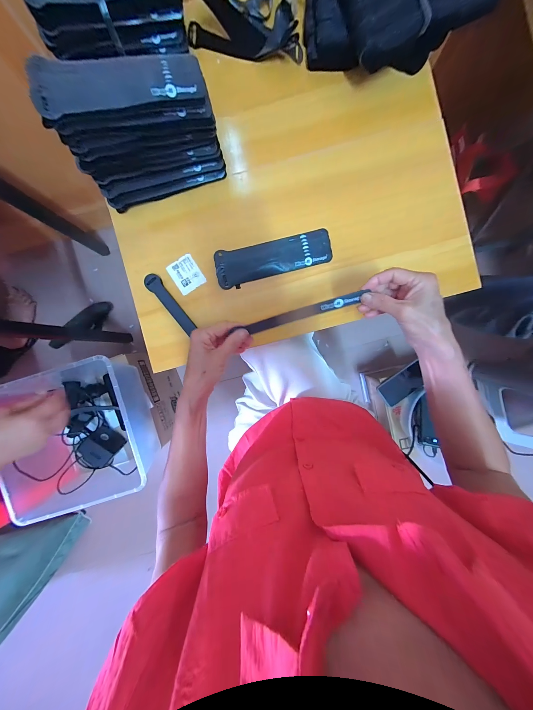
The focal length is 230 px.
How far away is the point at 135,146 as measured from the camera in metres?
0.339

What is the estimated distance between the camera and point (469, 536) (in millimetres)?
191

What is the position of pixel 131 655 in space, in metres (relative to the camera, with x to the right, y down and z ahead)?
(-0.097, 0.216, 0.167)

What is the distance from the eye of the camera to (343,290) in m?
0.408

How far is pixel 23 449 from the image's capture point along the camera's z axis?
370mm

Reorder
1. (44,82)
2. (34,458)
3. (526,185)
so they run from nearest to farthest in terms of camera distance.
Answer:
(44,82) < (34,458) < (526,185)

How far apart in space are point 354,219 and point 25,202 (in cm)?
90.8

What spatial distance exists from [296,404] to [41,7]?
672 mm

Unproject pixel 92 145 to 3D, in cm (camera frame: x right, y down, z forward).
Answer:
(-23.9, -28.8, 31.9)

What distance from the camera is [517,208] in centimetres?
84.4

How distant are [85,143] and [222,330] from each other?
0.314 meters

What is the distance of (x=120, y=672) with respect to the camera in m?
0.161

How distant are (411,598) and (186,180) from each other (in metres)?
0.569

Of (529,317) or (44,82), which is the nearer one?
(44,82)

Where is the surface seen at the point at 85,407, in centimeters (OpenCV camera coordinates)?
(-47.1, 13.8, 60.6)

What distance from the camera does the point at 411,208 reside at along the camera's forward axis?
0.415m

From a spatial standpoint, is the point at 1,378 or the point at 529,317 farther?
the point at 1,378

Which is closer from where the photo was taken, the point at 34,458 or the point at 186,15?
the point at 186,15

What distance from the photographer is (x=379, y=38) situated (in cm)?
35.0

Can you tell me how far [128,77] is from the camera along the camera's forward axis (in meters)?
0.294

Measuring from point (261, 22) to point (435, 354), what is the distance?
596 mm

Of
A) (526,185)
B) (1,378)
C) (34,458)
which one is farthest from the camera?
(1,378)

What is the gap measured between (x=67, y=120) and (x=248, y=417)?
0.527 meters
